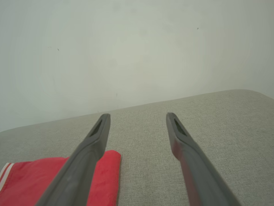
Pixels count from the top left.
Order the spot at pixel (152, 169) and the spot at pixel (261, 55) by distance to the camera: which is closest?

The spot at pixel (152, 169).

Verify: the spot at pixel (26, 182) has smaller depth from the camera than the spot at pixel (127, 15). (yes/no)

Yes.

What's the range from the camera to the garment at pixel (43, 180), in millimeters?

Approximately 225 mm.

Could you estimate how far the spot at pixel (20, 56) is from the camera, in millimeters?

About 651 mm from the camera.

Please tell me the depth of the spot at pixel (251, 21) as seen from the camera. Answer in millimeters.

Approximately 515 mm.

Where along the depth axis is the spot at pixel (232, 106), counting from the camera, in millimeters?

It's about 353 mm away.

